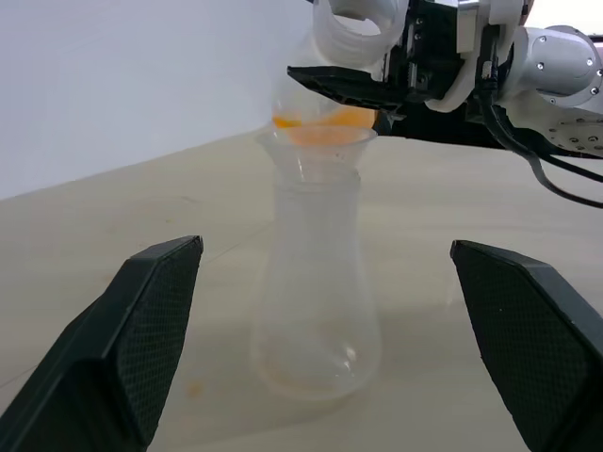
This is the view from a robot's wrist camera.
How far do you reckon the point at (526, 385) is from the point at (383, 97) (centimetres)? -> 20 centimetres
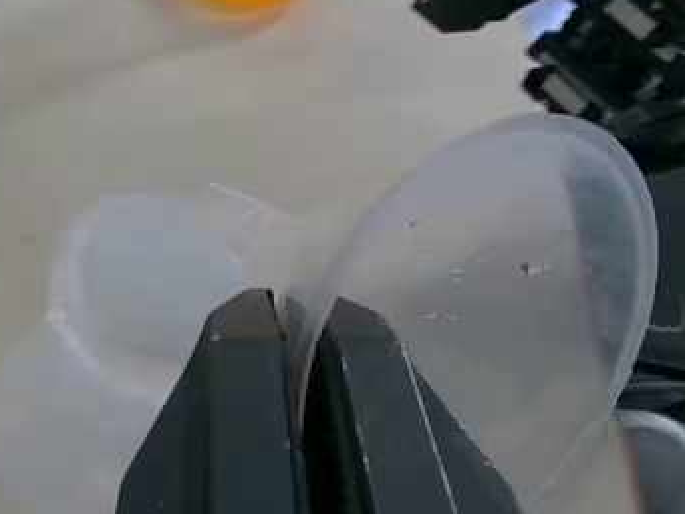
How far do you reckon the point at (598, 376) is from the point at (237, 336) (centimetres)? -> 10 centimetres
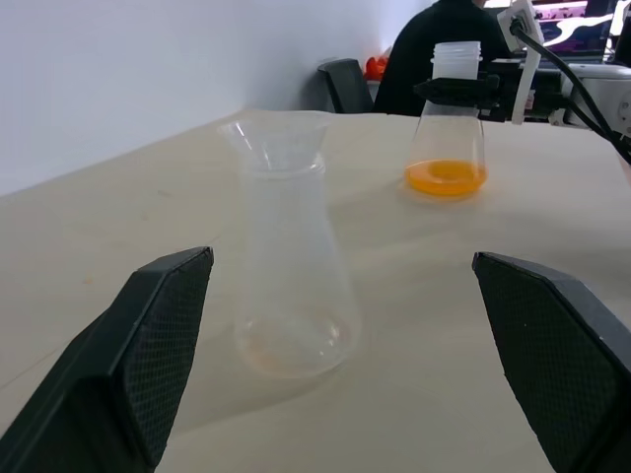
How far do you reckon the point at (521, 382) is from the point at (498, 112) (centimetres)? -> 33 centimetres
